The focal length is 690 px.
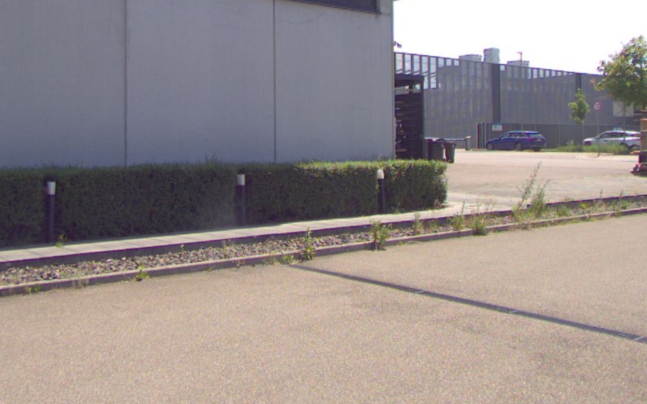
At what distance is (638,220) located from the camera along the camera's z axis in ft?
42.5

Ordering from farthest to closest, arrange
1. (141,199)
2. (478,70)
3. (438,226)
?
1. (478,70)
2. (438,226)
3. (141,199)

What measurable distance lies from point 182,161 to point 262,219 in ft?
4.92

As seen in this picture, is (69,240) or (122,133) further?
(122,133)

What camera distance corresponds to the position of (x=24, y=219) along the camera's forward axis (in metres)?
7.97

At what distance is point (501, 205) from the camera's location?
1316cm

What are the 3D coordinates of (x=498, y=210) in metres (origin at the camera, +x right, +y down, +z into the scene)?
(2.86, 0.09, 12.32)

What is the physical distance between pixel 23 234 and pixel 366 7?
26.0 feet

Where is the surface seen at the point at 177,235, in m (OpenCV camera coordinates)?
(-1.87, 0.43, 8.77)

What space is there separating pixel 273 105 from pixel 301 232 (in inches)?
125

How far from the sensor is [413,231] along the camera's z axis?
10.7m

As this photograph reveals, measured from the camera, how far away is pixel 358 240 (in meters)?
9.73

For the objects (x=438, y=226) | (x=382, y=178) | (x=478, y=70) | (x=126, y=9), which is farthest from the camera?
(x=478, y=70)

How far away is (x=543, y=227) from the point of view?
11848 mm

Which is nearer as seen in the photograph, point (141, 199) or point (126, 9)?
point (141, 199)

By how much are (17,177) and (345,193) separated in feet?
17.8

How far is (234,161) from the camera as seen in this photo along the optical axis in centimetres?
1027

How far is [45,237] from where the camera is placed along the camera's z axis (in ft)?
27.2

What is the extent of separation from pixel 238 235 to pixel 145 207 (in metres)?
1.32

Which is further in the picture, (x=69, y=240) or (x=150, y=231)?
(x=150, y=231)

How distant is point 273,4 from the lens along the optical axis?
11.9 meters

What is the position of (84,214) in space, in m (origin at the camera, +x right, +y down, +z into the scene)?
(-3.01, 0.18, 8.48)

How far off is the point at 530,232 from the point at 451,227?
116cm
